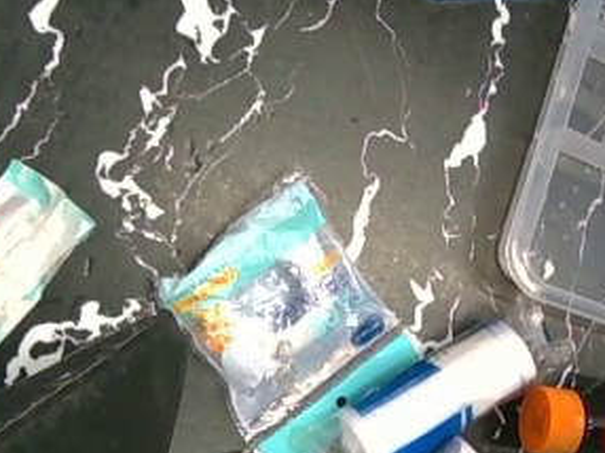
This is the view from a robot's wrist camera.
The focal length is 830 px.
<question>Estimate depth: pixel 172,147. Give it in inches. Round it. Just the number.</question>
<answer>13</answer>
<question>What's the range from the camera to pixel 447,106 in inches? Round it. Just the number.</question>
<answer>14</answer>
<question>Camera-to-pixel 151,147 range in inches? Round it. Just the number.</question>
<answer>13</answer>
<question>From this vantage point, how far off is pixel 233,396 in inches? Round it. Just the number.</question>
<answer>13</answer>
<question>What is the distance between the camera and pixel 49,138 in inches? Round it. Just the number.</question>
<answer>13</answer>
<question>Give me the depth of pixel 41,157. Give it in inches. Round it. Just the number.</question>
<answer>13</answer>
